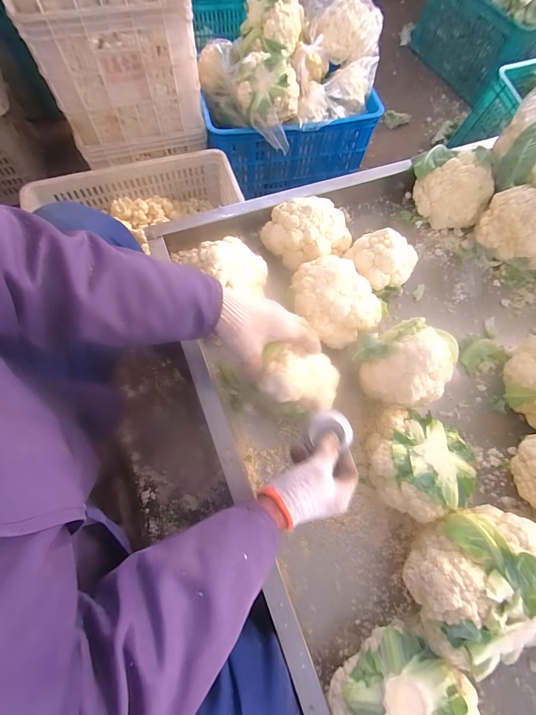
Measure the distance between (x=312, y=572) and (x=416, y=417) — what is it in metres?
0.284

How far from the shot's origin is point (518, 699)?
45.1 centimetres

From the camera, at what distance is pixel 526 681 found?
0.458 m

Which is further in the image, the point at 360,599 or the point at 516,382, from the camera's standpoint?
the point at 516,382

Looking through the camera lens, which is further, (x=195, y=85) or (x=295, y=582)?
(x=195, y=85)

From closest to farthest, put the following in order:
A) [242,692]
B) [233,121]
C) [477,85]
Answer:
[242,692]
[233,121]
[477,85]

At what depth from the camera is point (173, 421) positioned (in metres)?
0.876

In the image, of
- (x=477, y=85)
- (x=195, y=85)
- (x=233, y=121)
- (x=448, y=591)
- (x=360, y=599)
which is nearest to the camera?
(x=448, y=591)

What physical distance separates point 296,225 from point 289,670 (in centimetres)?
65.5

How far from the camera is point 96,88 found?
29.32 inches

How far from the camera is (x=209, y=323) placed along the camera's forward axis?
0.391 metres

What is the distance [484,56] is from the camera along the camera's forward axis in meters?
1.331

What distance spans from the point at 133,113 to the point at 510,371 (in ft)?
3.353

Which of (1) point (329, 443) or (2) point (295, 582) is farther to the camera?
(2) point (295, 582)

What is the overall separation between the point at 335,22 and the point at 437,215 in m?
0.670

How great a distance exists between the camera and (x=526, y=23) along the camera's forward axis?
119.5 centimetres

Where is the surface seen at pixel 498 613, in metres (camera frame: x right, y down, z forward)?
(0.254, 0.282, 0.359)

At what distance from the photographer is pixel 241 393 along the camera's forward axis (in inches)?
22.58

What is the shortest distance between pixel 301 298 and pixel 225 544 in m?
0.371

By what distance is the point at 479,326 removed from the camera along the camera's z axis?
665mm

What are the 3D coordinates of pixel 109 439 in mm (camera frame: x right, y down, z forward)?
(-386, 199, 794)

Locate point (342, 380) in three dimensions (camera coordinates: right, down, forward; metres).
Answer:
(0.138, 0.042, 0.601)

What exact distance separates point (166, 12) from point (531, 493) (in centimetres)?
110.2
